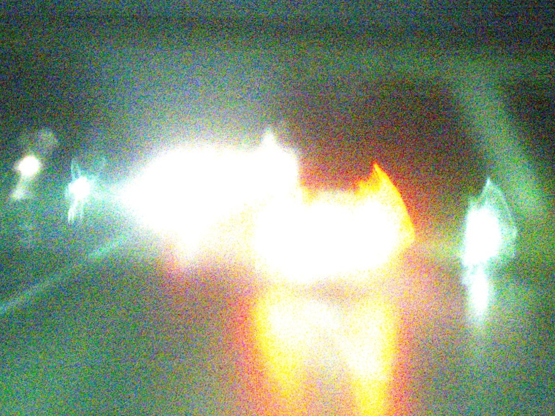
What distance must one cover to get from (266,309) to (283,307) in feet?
0.76

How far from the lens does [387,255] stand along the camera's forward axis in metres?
21.6

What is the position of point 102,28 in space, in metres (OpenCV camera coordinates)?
(-4.76, -4.85, 44.42)

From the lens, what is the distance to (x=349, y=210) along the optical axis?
71.1 ft

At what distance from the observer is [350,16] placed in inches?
1750

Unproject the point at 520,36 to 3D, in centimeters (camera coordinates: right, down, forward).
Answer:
(661, -466, 4467)

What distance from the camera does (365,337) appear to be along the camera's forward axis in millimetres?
21582

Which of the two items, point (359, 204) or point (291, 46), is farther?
point (291, 46)

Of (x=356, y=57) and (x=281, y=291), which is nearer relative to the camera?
(x=281, y=291)

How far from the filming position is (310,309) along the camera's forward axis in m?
21.5

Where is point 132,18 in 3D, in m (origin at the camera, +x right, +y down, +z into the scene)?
(-3.93, -5.12, 44.40)

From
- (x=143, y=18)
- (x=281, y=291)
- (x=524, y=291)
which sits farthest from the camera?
(x=143, y=18)

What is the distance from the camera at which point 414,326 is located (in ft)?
70.9

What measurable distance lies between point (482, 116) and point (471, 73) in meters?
1.24

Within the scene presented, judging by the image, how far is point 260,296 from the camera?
21.5m

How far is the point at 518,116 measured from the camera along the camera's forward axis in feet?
153

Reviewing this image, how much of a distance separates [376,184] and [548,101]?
3601 centimetres

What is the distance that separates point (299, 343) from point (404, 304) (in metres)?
1.49

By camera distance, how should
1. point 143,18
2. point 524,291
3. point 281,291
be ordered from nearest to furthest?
point 281,291, point 524,291, point 143,18

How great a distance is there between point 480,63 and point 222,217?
18387mm

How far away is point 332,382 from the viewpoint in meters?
21.6

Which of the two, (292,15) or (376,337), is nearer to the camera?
(376,337)

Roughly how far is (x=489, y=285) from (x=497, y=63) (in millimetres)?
12126
